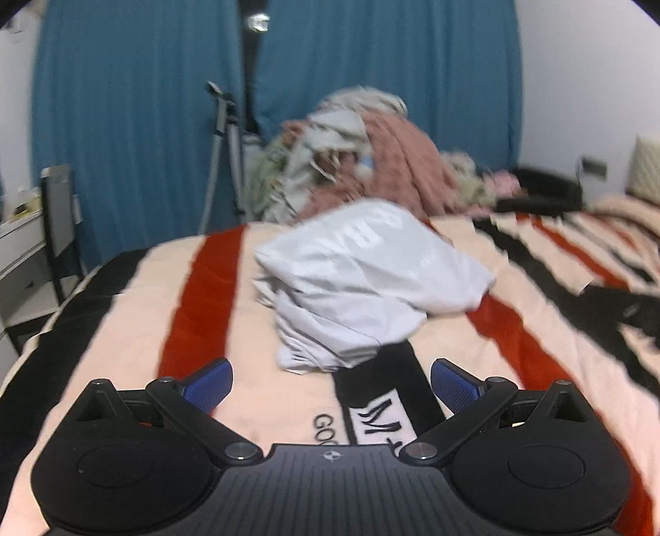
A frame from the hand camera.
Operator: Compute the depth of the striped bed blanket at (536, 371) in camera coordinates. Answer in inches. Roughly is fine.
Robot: roughly 12 inches
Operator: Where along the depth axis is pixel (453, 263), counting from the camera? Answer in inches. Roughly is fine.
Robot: roughly 18 inches
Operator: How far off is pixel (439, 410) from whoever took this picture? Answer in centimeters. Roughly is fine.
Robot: roughly 24 centimeters
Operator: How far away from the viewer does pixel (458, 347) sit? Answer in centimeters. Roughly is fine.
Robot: roughly 31 centimeters
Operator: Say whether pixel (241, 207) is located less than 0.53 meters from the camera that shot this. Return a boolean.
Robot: false
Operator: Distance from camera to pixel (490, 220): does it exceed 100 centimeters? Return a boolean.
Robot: false
